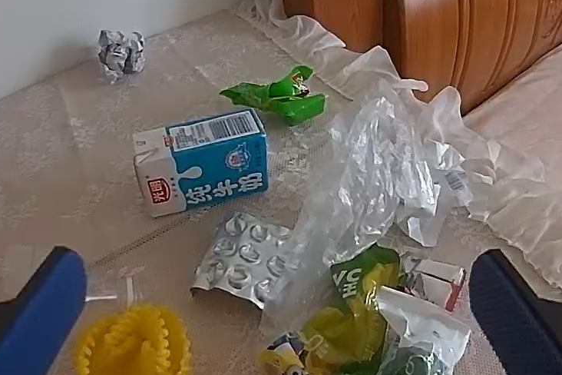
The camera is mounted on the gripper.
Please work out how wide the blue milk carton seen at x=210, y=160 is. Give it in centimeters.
My estimate is 7.2 centimeters.
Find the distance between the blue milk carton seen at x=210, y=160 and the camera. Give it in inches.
14.7 inches, roughly.
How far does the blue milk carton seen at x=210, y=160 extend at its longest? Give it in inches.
I'd put the blue milk carton seen at x=210, y=160 at 4.2 inches.
